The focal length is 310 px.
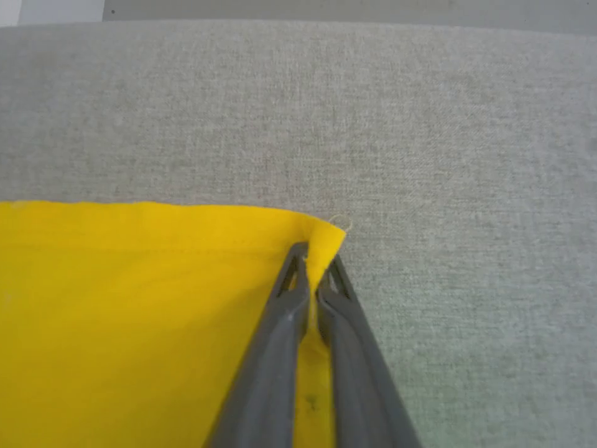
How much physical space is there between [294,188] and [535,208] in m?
0.088

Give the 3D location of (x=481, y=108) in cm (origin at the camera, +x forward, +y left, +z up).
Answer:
(12.2, -7.4, 4.7)

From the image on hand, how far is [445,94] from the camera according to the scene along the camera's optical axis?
0.410 feet

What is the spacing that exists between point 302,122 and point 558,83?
0.111 metres

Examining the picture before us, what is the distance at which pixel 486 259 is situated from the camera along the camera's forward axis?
10.5cm

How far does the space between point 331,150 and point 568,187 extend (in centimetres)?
9.0

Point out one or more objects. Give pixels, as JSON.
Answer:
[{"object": "garment", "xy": [89, 310]}]

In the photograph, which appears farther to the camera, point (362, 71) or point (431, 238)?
point (362, 71)

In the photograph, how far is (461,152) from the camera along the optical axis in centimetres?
11.7

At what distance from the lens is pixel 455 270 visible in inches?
4.10

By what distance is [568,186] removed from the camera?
11.2cm

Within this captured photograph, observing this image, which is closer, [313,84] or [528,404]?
[528,404]

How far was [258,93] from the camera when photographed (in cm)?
12.6

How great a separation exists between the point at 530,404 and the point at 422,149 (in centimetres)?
9.3

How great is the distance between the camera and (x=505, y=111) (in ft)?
0.396

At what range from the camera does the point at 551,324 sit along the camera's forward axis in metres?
0.100

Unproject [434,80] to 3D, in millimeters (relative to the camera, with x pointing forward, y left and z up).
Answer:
(128, -57, 60)

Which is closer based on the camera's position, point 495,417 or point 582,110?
point 495,417
